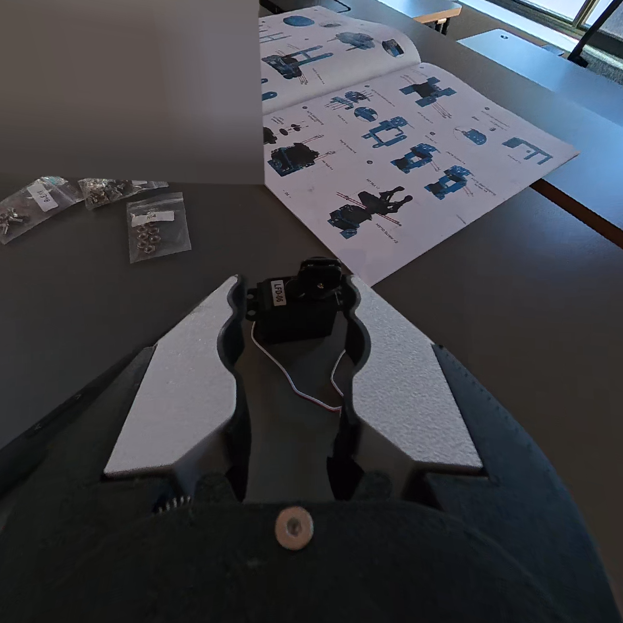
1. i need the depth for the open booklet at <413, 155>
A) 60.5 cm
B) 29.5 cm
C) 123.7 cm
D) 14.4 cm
B
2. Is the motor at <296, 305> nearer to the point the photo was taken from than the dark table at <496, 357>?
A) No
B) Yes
B
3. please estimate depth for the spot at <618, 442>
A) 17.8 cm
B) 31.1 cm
A
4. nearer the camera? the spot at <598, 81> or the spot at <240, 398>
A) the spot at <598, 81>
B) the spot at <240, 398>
B
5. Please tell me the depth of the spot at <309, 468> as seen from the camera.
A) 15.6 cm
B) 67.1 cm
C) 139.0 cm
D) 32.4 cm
A
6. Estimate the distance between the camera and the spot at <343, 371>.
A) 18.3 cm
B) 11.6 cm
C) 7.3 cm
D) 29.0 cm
A
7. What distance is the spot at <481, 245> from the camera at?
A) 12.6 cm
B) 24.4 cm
B
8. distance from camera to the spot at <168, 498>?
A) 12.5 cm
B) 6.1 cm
B
